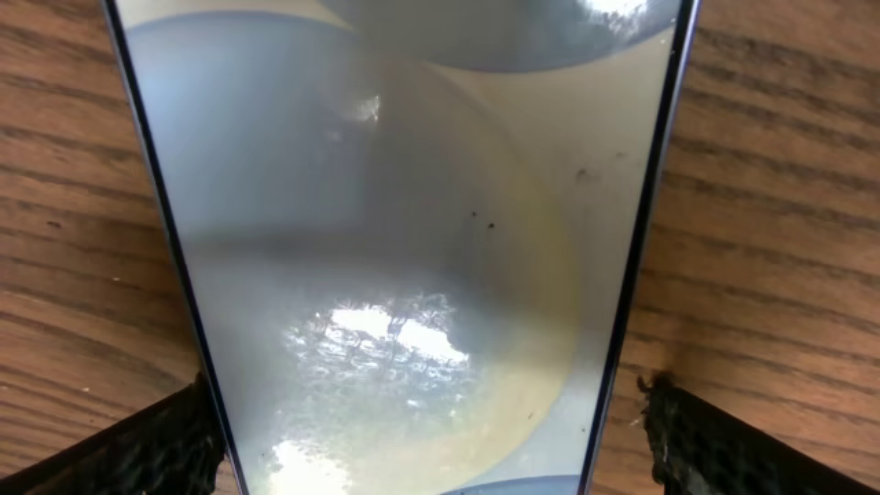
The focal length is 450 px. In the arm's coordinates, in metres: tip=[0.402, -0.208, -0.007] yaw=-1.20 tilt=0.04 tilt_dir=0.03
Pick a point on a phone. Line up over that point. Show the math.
Phone: pixel (404, 146)
Going straight down, the gripper lands at: (436, 406)
Error right in the picture: about -0.005 m
Error up in the picture: about 0.056 m
Picture right, in the arm's axes = (cos(yaw), sin(yaw)) = (cos(-1.20), sin(-1.20)) = (0.362, -0.932)
Picture up, in the arm's axes = (-sin(yaw), cos(yaw)) = (0.932, 0.362)
Move = error right * picture right + error up * picture up = -0.005 * (0.362, -0.932) + 0.056 * (0.932, 0.362) = (0.050, 0.025) m
Goal = tip + move = (0.402, -0.208) + (0.050, 0.025) = (0.452, -0.183) m
Length of the move = sqrt(0.050^2 + 0.025^2) = 0.056 m
Lined up to begin with (within 0.02 m)? 0.056 >= 0.02, so no
